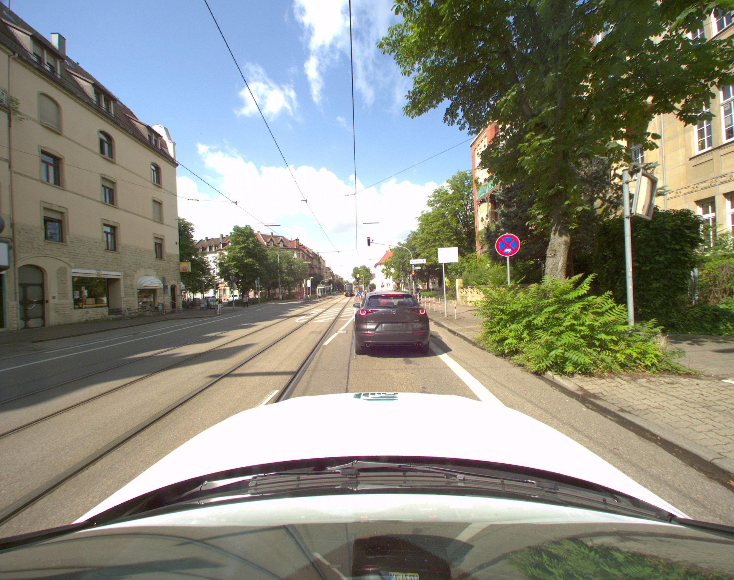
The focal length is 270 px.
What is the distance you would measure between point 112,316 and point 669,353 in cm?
2925

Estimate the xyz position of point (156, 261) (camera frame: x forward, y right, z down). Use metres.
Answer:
(25.30, -19.88, -2.43)

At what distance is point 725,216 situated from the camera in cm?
1250

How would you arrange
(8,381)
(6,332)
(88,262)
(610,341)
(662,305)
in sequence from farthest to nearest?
(88,262) > (6,332) > (662,305) > (8,381) > (610,341)

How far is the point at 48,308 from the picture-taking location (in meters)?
16.3

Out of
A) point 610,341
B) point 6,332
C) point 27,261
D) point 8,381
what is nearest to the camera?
point 610,341

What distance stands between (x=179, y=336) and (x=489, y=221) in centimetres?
1412

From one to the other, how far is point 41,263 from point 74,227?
3237 millimetres

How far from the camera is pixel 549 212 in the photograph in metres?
6.10

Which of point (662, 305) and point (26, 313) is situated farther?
point (26, 313)

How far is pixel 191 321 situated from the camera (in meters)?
20.2

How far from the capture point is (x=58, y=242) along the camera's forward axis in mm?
17261

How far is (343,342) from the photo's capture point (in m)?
8.11

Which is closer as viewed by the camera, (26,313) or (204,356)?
(204,356)

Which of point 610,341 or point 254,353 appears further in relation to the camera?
point 254,353

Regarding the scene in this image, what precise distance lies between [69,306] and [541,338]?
25.5 metres

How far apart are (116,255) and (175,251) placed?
725 cm

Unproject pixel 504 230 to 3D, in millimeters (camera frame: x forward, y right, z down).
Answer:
(12096, 5813, -2533)

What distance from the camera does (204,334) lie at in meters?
11.9

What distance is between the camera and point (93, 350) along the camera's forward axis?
952cm

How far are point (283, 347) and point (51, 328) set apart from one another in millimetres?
17974

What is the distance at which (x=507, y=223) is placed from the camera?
10220mm

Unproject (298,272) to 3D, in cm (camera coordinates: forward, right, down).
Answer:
(6946, -1855, -411)
